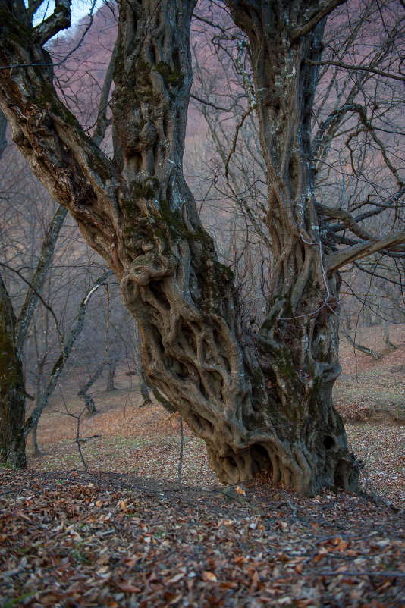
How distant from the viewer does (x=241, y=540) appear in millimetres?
2602

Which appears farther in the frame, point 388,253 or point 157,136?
point 388,253

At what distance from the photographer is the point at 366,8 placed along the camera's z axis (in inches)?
240

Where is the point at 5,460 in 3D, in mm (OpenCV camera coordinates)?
(-2949, 2346, 6250)

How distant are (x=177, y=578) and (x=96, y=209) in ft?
9.89

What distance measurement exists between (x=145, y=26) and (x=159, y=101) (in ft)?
3.18

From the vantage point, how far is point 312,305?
4461mm

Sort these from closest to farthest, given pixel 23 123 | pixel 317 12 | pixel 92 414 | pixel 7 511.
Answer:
pixel 7 511, pixel 23 123, pixel 317 12, pixel 92 414

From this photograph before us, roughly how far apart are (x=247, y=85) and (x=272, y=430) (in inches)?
207

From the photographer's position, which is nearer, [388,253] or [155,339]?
[155,339]

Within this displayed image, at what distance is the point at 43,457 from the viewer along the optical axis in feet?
40.0

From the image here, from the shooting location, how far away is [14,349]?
699 centimetres

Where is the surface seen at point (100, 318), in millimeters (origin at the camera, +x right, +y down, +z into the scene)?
(-4635, 672, 18953)

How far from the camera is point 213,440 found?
4055 millimetres

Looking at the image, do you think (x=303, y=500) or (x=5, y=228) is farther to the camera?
(x=5, y=228)

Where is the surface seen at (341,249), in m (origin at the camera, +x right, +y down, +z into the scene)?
(1.50, -0.59, 4.51)

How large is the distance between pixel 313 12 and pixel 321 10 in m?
0.32

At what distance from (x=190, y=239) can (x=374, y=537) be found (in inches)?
107

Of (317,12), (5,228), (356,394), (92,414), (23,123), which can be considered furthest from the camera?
(92,414)

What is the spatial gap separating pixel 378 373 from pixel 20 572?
15.5 metres

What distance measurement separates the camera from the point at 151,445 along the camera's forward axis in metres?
11.3

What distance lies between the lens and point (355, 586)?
1.89m

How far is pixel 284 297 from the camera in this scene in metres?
4.57
